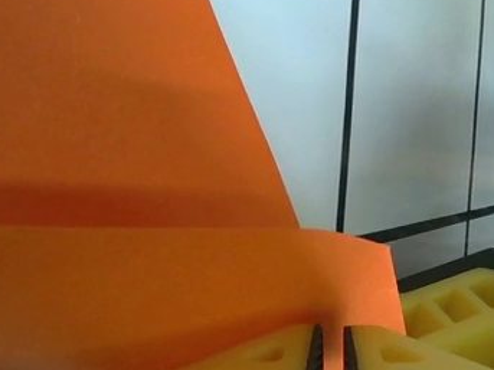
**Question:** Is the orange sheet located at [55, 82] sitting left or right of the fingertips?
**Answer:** Left

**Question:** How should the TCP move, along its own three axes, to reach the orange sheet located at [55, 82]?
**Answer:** 1.6 inches left; 1.7 inches up; 0.2 inches forward

